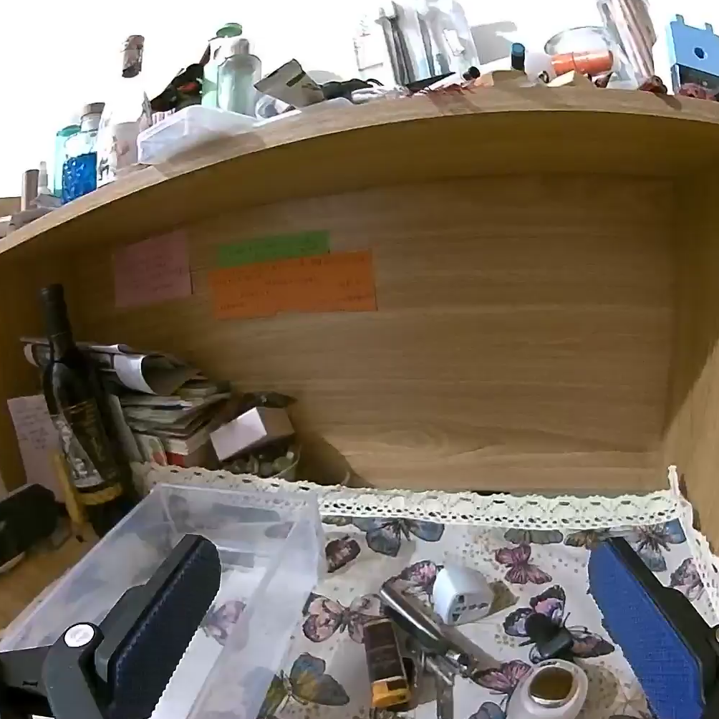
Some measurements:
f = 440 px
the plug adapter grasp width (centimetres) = 4.6
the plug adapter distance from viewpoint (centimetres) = 29.4
